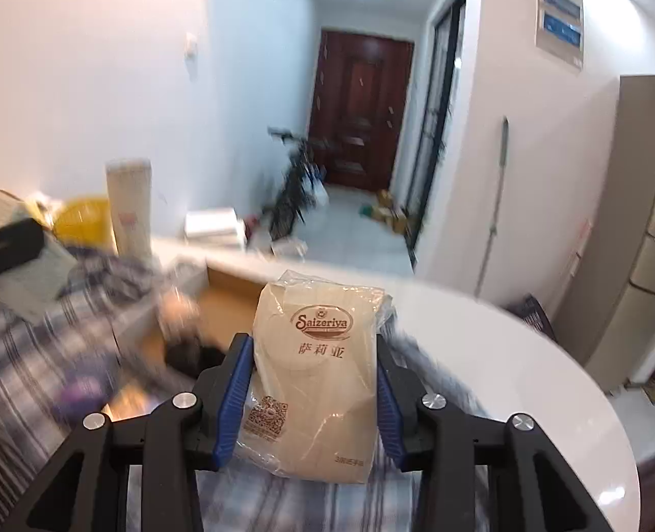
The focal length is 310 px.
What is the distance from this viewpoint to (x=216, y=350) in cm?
28.4

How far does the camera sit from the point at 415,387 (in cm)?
8.6

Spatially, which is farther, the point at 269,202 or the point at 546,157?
the point at 269,202

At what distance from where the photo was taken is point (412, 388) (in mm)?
86

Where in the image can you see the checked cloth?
(286, 522)

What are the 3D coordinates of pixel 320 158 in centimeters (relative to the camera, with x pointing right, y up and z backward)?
(-8.3, 143.9, -404.2)

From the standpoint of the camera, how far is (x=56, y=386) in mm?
226

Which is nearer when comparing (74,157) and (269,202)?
(74,157)

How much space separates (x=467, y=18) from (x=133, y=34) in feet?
5.245

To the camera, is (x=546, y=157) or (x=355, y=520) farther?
(x=546, y=157)

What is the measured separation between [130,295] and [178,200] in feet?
3.652

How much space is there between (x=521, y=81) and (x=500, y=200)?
62.1 centimetres

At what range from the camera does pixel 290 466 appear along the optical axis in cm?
9.4

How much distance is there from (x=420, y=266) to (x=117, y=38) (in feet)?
6.003

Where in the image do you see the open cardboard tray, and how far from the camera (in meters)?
[230,293], 0.433 meters

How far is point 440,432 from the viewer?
65 millimetres

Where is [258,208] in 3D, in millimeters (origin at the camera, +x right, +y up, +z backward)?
(-590, 496, -2608)

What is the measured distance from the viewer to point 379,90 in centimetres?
354.5

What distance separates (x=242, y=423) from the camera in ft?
0.329

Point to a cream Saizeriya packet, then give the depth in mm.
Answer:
(321, 379), 103 mm
